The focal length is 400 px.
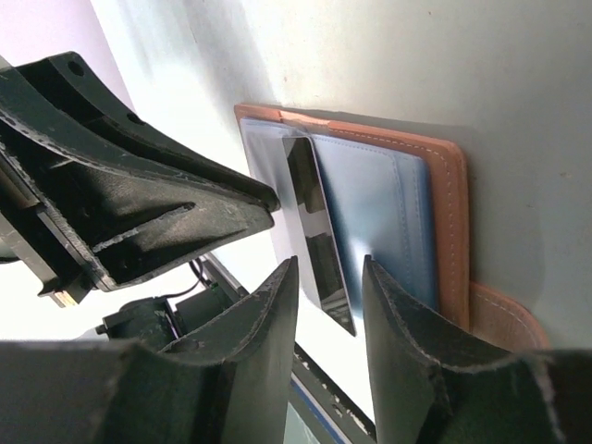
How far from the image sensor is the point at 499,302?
10.1 cm

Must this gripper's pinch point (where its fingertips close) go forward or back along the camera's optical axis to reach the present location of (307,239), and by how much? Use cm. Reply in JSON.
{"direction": "forward", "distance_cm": 3.7}

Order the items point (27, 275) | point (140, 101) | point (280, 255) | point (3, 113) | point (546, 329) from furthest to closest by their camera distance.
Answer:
point (27, 275) → point (140, 101) → point (280, 255) → point (3, 113) → point (546, 329)

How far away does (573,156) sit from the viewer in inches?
2.79

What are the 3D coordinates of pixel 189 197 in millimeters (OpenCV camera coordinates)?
(-46, -11, 181)

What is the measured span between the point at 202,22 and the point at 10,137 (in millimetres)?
117

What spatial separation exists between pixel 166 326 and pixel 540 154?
47.4cm

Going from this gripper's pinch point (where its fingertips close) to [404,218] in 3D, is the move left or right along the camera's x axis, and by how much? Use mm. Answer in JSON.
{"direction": "right", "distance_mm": 20}

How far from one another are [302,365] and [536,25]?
1.009 ft

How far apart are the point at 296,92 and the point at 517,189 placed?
101mm

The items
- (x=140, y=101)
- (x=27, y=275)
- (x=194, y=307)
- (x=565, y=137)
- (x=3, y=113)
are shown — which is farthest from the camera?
(x=27, y=275)

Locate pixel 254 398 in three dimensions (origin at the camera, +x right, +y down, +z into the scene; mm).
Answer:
(-7, 30, 67)

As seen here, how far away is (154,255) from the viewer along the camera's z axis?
0.197m

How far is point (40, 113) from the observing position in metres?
0.165

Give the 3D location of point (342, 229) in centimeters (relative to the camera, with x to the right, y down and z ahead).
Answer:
(1.9, 0.3, 15.7)

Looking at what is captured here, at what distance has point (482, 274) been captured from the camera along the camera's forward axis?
105 mm

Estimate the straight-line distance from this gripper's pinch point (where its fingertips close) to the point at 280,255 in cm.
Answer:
9.3

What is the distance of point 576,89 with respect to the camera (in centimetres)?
6.6

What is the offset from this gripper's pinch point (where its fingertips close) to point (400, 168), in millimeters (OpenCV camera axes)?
(17, -32, -36)

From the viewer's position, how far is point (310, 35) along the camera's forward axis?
13.7cm

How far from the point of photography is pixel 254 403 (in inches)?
2.66

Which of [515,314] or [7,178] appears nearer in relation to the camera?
[515,314]

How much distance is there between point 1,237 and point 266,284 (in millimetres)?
132

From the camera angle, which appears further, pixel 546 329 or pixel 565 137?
pixel 546 329

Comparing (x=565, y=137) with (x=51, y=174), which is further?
(x=51, y=174)

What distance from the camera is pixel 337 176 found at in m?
0.144

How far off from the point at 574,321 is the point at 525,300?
0.012 metres
